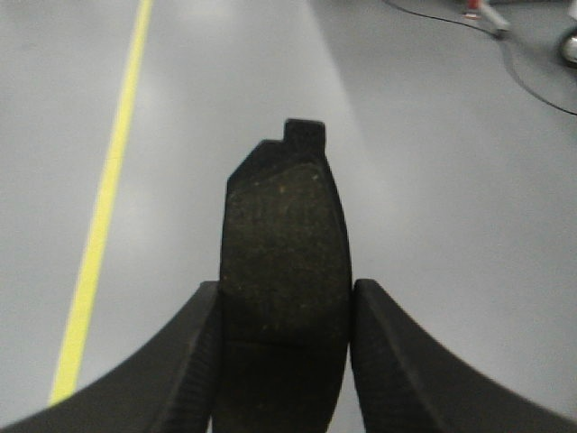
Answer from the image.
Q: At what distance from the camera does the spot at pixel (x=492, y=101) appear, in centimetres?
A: ~200.9 centimetres
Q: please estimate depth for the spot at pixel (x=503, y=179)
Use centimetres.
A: ~164.7 centimetres
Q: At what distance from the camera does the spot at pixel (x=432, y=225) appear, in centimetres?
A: ~148.6 centimetres
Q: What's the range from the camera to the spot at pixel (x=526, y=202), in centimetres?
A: ~156.2 centimetres
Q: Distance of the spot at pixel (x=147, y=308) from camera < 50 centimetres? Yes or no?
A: No
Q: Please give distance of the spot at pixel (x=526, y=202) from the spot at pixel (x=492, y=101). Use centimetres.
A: ~64.3 centimetres
